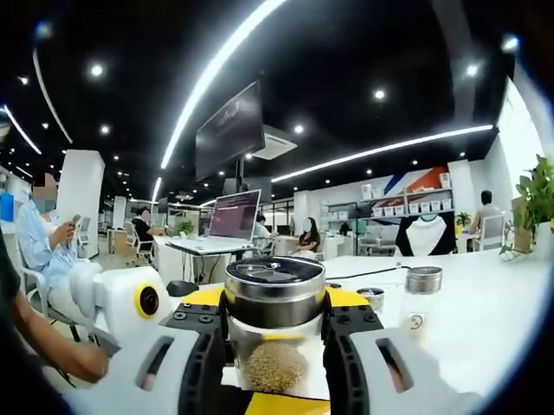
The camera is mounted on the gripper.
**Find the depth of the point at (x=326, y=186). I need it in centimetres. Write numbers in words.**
Five hundred eighty-seven centimetres.

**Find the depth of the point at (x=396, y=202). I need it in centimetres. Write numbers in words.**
Four hundred seventeen centimetres.

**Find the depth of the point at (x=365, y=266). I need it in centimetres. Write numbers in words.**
Seventy-four centimetres.

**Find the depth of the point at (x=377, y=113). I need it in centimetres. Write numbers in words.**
Two hundred fifty-six centimetres.

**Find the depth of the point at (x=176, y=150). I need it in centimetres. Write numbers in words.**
Three hundred seventy-two centimetres.

